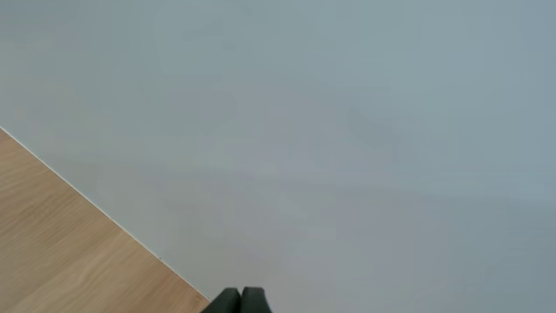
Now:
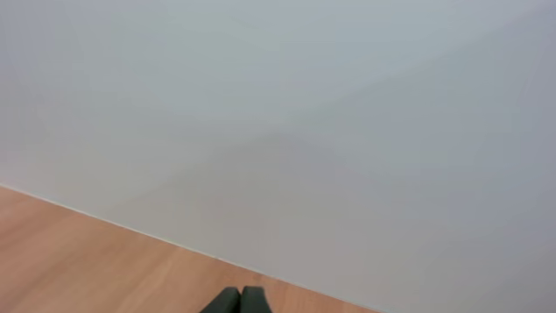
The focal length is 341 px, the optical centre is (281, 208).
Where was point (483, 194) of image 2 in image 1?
out of view
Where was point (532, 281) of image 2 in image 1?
out of view
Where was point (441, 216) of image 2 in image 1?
out of view
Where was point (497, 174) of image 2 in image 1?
out of view
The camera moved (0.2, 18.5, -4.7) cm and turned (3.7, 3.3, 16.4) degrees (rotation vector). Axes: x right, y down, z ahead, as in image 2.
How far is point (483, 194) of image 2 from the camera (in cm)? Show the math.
In image 1: out of view, so can't triangulate
Depth ≈ 31.3 cm
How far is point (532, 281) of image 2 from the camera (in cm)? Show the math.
In image 1: out of view, so can't triangulate
Depth ≈ 36.0 cm
